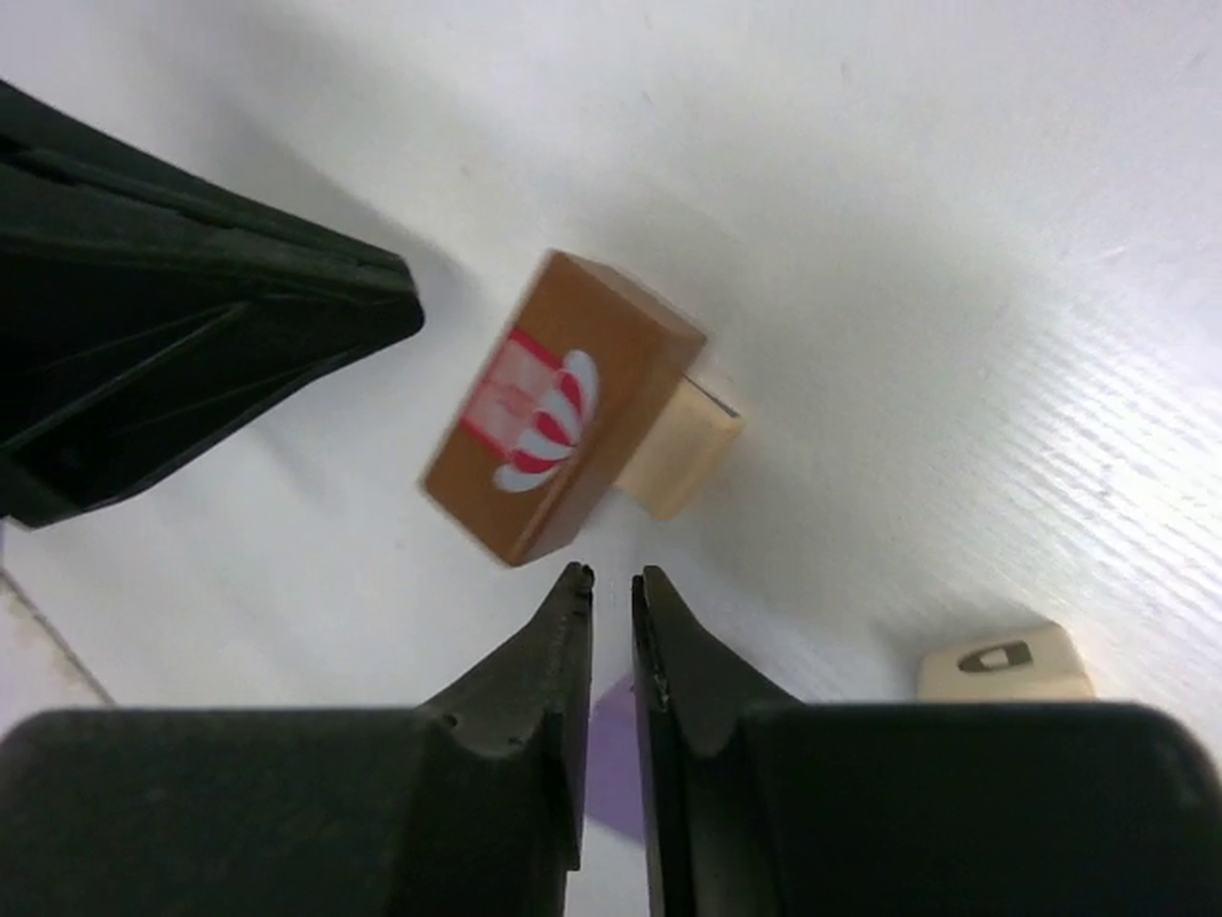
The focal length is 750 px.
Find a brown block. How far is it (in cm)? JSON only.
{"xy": [592, 358], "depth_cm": 14.6}
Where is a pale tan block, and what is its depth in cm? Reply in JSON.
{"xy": [1033, 663], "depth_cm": 14.2}
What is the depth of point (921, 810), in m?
0.03
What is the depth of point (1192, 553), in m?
0.15
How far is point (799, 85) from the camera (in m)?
0.17
